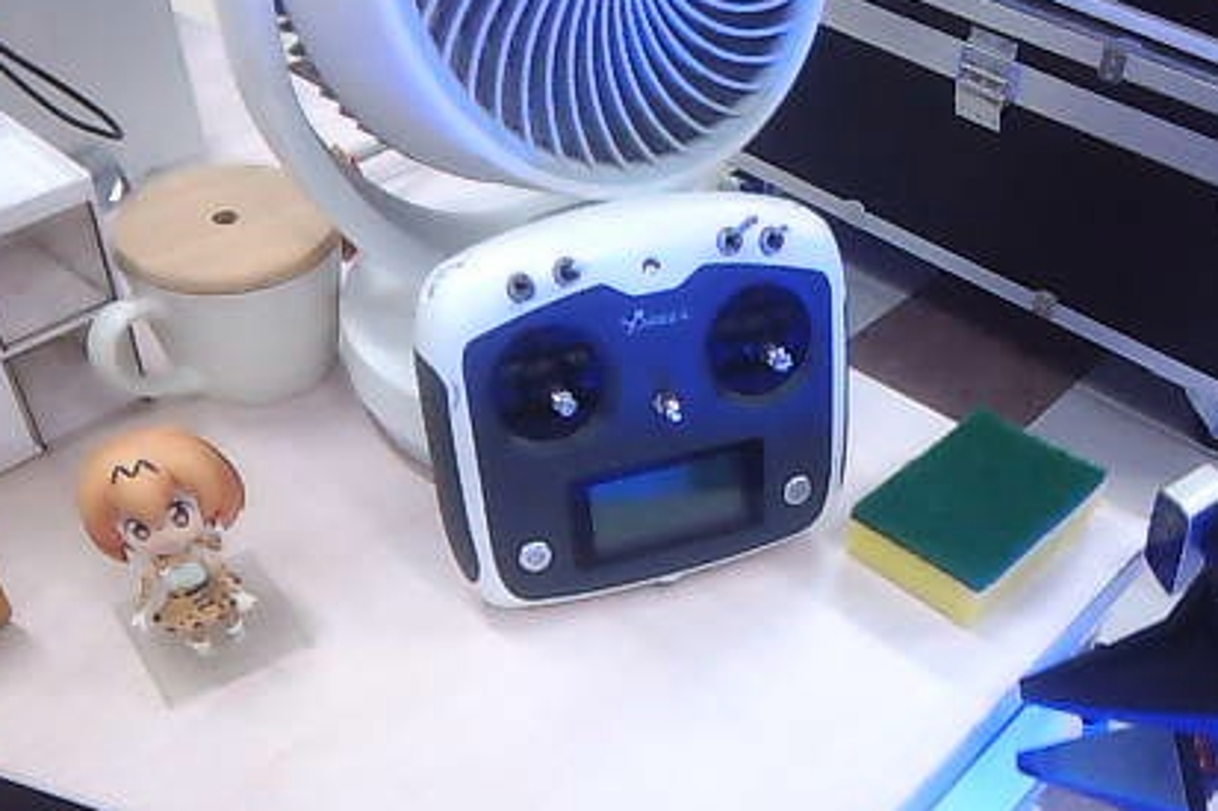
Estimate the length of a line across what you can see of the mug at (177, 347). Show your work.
Physical size ~ 11.1 cm
Edge pixels: (89, 362), (333, 321)
Size in pixels = sqrt((333 - 89)**2 + (362 - 321)**2) = 247 px
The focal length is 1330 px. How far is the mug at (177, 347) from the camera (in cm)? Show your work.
Distance from the camera = focal length * physical size / size in pixels = 1330 * 11.1 / 247 = 59.8 cm
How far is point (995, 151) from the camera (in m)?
1.849
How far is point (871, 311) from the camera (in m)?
2.097
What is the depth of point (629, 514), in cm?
55.0
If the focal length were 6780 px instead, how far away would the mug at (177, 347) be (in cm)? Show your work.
Distance from the camera = focal length * physical size / size in pixels = 6780 * 11.1 / 247 = 304.7 cm
